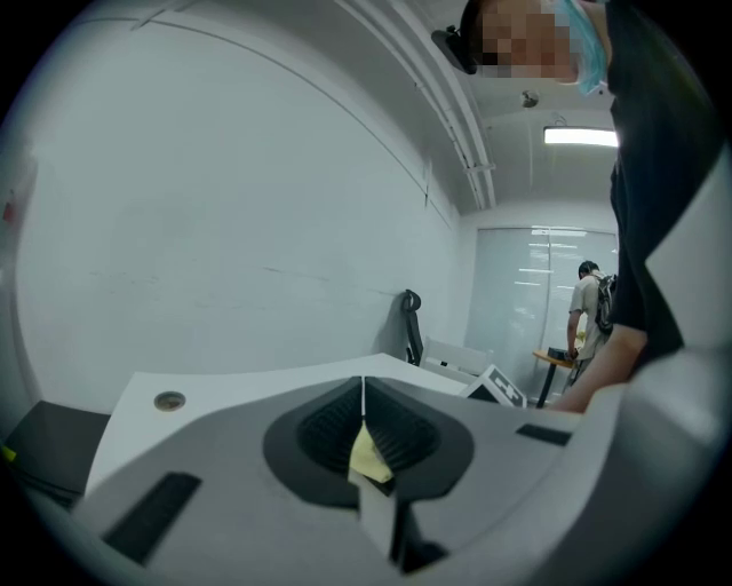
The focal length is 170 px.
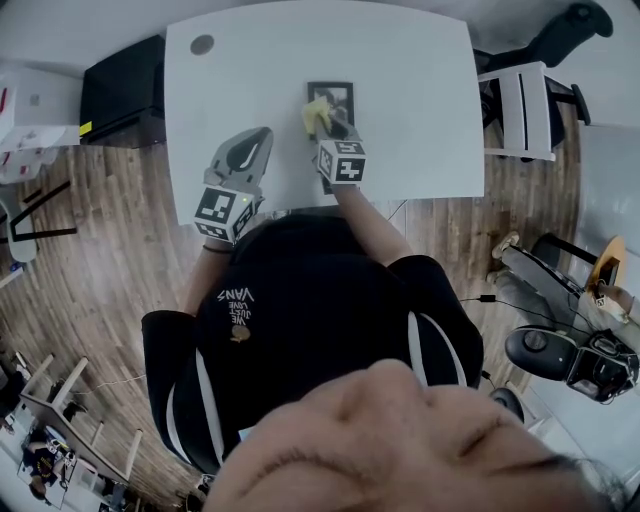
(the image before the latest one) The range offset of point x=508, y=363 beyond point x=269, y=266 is 122.6 cm.
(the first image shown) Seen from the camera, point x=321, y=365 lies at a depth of 55.6 cm.
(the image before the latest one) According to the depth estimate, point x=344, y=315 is 97.6 cm from the camera.
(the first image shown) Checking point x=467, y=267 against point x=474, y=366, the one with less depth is point x=474, y=366.
